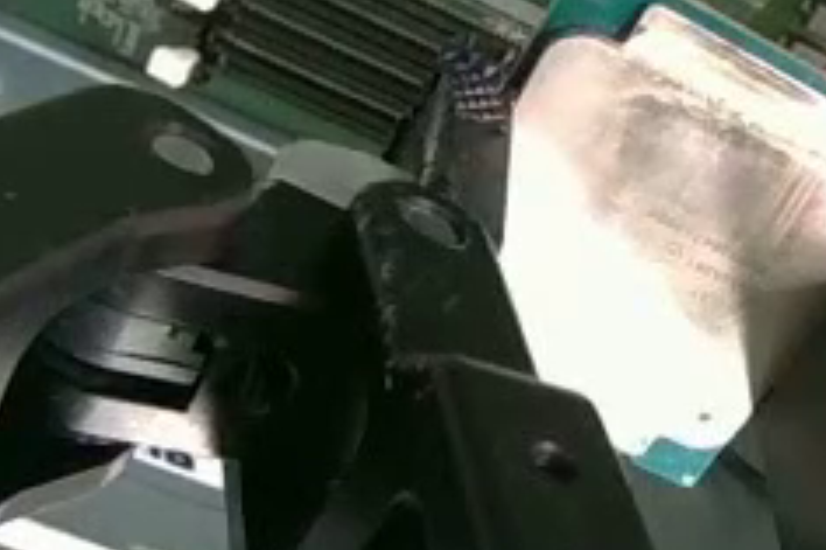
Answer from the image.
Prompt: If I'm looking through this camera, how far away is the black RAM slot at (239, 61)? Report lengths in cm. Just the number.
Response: 32.1

